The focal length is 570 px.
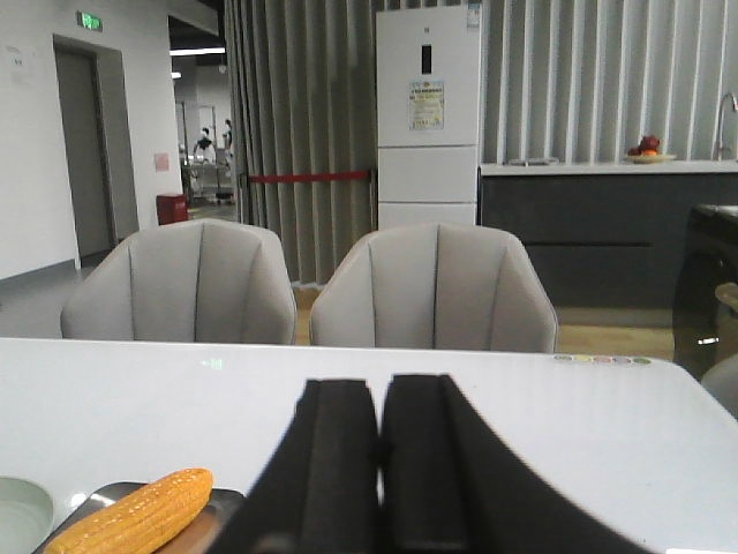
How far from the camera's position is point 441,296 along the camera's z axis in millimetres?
1222

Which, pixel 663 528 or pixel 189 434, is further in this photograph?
pixel 189 434

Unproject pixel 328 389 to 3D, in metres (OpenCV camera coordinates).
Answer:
(-0.007, 0.024, 0.107)

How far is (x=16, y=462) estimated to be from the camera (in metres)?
0.61

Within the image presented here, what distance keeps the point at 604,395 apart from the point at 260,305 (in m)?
0.70

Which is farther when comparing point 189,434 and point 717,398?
point 717,398

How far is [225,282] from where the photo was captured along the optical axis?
1270 mm

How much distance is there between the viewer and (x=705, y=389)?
2.520 ft

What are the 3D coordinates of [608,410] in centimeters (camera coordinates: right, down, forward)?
(30.1, 18.2, 71.0)

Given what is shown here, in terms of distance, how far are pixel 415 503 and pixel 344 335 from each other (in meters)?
1.11

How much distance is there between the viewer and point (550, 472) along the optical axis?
579 mm

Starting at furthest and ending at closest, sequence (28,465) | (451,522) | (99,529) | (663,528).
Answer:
(28,465) > (663,528) > (99,529) > (451,522)

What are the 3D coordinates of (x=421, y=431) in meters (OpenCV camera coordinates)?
(0.009, 0.026, 0.090)

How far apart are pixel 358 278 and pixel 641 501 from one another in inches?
29.67

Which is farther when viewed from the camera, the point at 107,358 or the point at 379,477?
the point at 107,358

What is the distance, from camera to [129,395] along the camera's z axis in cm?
77.2

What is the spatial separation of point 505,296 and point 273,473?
3.585ft

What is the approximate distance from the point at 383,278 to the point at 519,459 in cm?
114.5

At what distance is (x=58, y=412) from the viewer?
725mm

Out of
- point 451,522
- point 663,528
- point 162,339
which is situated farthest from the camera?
point 162,339

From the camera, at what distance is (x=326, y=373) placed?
0.83 m

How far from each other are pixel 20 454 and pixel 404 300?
76.6 cm

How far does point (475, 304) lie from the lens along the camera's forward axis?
1.18 m
